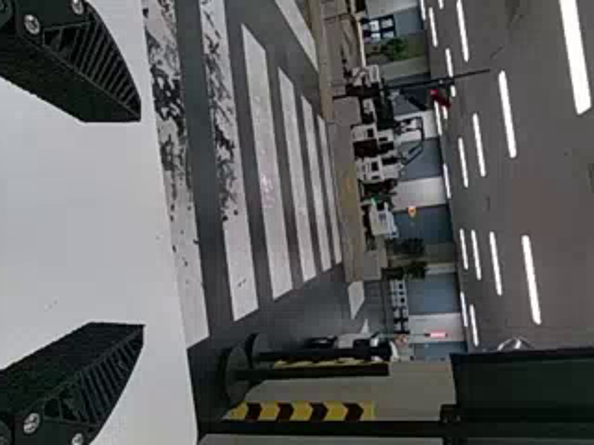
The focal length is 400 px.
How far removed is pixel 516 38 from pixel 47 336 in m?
6.107

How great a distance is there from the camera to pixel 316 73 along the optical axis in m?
6.291

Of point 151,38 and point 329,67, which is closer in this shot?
point 151,38

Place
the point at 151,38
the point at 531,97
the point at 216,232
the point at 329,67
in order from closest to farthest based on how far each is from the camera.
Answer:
the point at 151,38, the point at 216,232, the point at 531,97, the point at 329,67

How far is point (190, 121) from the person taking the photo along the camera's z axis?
7.319ft

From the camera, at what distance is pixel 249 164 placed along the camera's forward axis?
3017mm

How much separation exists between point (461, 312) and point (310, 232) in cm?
876.8

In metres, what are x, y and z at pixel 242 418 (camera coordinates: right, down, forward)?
(-0.309, 1.101, 2.254)

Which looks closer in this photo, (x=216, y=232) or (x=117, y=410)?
(x=117, y=410)

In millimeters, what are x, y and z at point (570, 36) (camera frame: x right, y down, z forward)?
(2392, -1634, 3538)

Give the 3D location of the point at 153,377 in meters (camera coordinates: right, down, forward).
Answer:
(-0.183, 0.198, 0.508)

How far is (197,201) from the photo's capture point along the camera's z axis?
2199mm

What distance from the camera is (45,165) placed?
0.392 meters

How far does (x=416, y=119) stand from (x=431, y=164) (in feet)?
4.631

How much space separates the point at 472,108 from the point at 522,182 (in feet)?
10.857

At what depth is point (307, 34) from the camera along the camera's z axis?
5.990 metres

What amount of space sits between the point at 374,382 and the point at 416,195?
10.099 meters

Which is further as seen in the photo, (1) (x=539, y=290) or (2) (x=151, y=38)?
(1) (x=539, y=290)

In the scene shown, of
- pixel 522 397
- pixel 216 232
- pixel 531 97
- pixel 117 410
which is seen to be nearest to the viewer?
pixel 117 410

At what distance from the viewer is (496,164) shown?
22.937 ft

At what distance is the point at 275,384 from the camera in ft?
8.427

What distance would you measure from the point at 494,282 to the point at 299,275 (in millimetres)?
5980

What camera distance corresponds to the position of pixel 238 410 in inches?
89.94
